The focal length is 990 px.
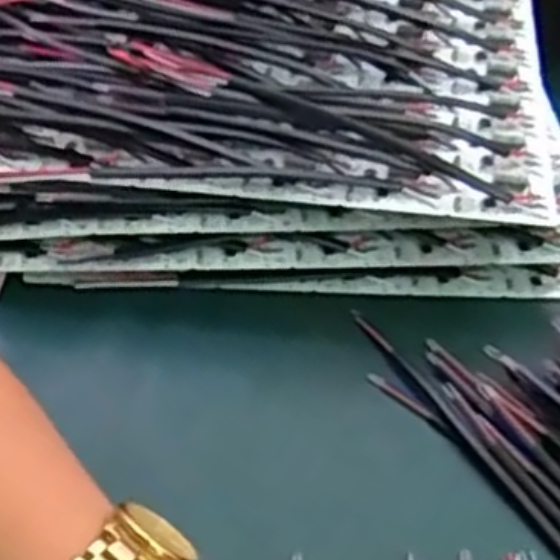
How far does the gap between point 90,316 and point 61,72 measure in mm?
102

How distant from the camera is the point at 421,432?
363 millimetres

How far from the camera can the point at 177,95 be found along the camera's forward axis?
0.389 metres

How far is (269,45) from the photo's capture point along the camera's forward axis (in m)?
0.430

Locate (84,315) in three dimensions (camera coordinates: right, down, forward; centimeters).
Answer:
(-7.8, 1.4, 39.5)

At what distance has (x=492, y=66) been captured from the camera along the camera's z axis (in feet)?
1.443

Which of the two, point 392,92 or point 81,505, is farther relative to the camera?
point 392,92

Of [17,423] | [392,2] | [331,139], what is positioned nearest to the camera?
[17,423]

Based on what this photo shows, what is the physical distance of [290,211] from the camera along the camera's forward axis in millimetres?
388

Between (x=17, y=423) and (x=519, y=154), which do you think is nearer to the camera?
(x=17, y=423)

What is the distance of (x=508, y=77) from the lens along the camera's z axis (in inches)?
17.14

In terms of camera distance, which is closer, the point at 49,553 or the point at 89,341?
the point at 49,553

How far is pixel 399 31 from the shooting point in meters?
0.449

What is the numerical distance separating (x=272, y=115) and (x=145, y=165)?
0.053m

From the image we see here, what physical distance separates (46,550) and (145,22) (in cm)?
25.1

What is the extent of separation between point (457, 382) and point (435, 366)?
11 mm

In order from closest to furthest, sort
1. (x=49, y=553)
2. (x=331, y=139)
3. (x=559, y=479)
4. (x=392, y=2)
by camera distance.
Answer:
(x=49, y=553)
(x=559, y=479)
(x=331, y=139)
(x=392, y=2)

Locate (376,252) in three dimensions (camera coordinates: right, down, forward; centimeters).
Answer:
(3.8, -1.1, 40.2)

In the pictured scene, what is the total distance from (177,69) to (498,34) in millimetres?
153

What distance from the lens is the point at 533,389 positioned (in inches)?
14.62

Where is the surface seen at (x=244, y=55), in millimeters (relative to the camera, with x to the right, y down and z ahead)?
(-15, -96, 424)

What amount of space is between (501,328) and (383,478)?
0.297 ft

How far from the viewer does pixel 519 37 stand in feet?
1.512
